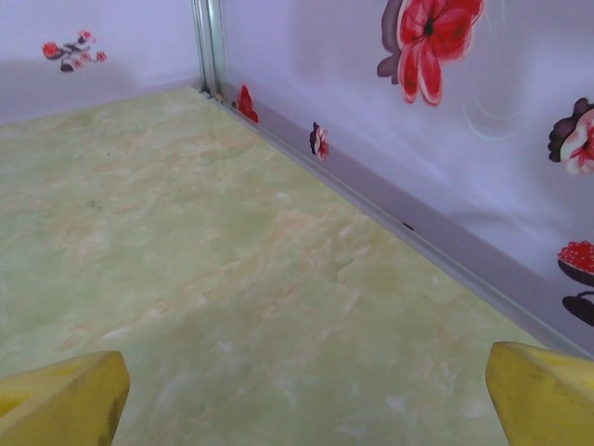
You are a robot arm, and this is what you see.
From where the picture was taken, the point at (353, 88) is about 37 centimeters away.
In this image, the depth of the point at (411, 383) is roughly 20 centimeters.
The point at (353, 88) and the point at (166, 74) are 32 centimeters apart.
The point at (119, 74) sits 50 centimeters from the camera.
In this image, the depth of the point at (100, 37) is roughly 47 centimeters.
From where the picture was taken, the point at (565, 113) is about 23 centimeters away.
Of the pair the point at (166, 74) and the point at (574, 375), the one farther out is the point at (166, 74).
